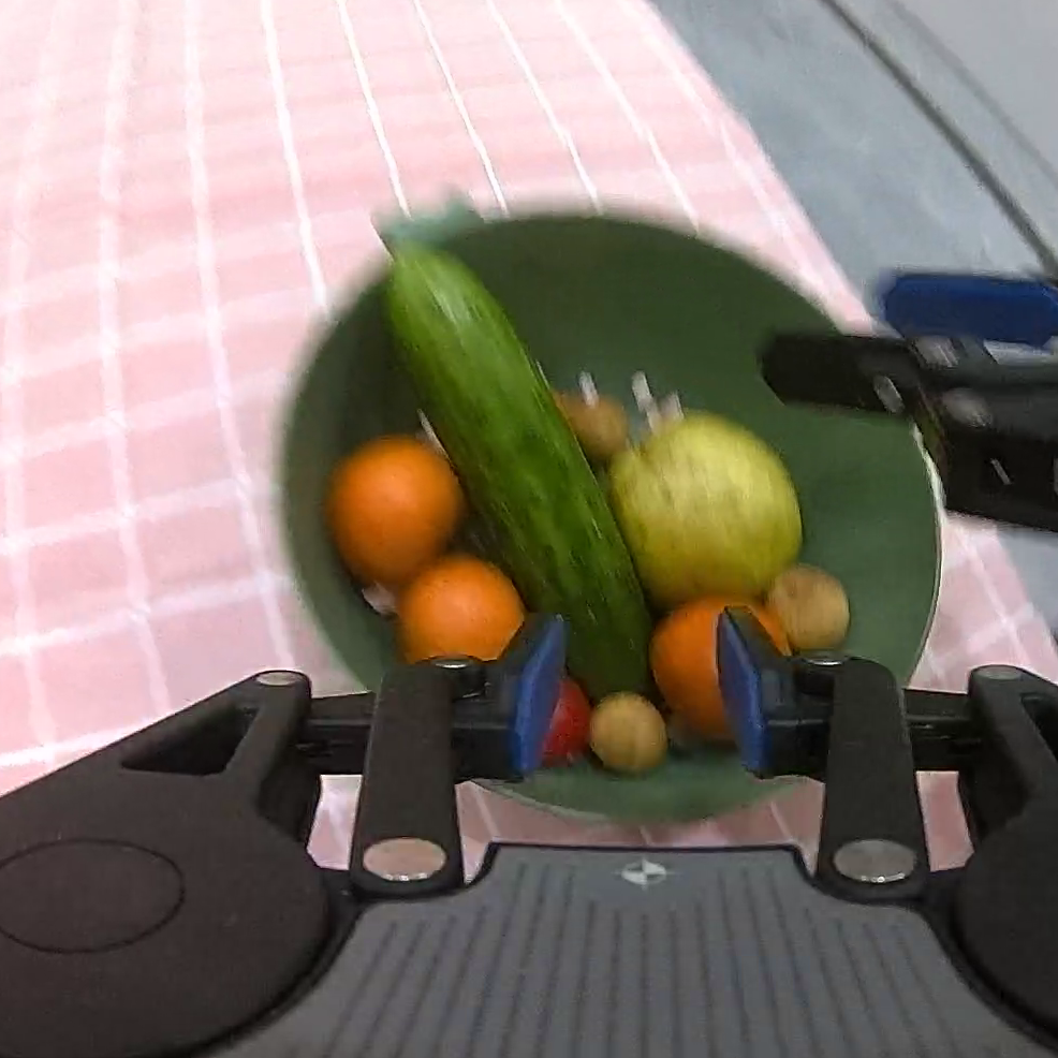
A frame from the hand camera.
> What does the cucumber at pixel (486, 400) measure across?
Close to 3.5 centimeters.
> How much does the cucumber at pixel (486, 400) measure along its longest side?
15.1 centimeters or so.
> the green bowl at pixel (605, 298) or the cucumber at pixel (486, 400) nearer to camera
I'd say the cucumber.
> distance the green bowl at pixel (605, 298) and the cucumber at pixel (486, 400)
Somewhere around 8.5 centimeters.
